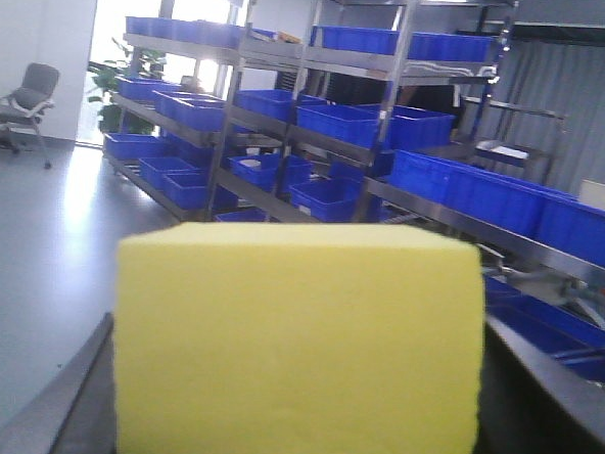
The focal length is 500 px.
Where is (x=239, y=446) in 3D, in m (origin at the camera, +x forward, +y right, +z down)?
(0.077, -0.009, 0.033)

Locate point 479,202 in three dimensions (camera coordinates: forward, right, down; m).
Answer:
(1.659, 0.579, -0.079)

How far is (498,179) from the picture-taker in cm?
158.0

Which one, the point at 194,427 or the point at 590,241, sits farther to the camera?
the point at 590,241

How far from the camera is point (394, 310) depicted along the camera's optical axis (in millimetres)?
77

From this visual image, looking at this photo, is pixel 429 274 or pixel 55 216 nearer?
pixel 429 274

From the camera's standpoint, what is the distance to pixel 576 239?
1.467 meters

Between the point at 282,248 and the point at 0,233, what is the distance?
3302 millimetres

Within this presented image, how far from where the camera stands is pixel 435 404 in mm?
79

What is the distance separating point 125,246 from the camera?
0.262ft

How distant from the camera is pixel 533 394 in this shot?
0.084 meters

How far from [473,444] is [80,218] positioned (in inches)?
146.70

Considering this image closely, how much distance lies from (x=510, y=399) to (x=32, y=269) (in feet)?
9.455

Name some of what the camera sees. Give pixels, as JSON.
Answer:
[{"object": "grey office chair", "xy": [24, 101]}, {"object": "green potted plant", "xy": [105, 81]}]

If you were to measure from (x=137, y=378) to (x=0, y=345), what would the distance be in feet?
7.262

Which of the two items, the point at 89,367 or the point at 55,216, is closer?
the point at 89,367

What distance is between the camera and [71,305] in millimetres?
2354

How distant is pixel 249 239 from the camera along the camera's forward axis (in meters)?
0.077
